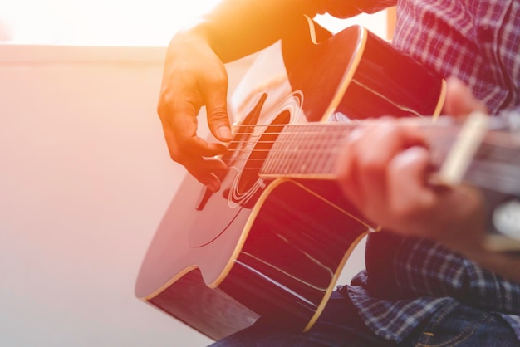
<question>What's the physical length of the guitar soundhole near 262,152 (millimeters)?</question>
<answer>approximately 106 mm</answer>
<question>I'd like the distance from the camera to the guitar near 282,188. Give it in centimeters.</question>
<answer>approximately 82.5 cm</answer>
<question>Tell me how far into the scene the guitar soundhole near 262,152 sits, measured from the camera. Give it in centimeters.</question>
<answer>approximately 89.1 cm</answer>
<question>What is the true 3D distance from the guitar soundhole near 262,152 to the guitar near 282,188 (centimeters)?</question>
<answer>approximately 8.0 cm</answer>
